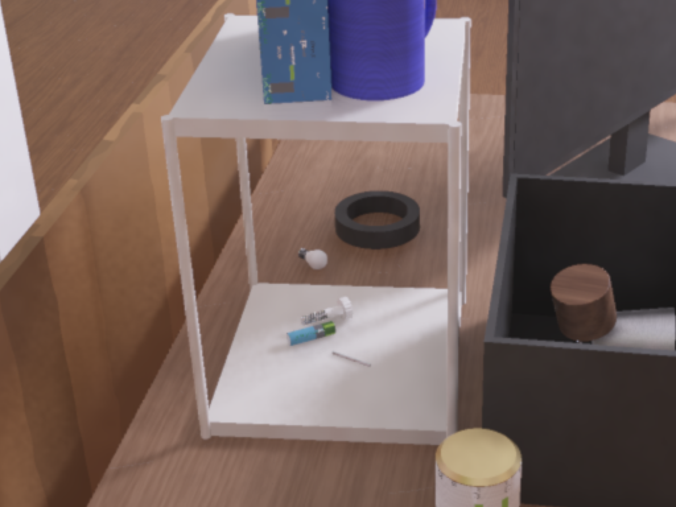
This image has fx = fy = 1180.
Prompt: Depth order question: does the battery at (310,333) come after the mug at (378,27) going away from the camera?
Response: Yes

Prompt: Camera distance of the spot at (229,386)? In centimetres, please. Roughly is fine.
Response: 117 cm

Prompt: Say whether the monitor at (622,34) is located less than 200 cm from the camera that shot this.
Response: Yes

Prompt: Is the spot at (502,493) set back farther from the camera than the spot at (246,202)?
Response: No

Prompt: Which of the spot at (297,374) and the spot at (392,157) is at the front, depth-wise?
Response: The spot at (297,374)

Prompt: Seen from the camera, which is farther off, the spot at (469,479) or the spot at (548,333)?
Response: The spot at (548,333)

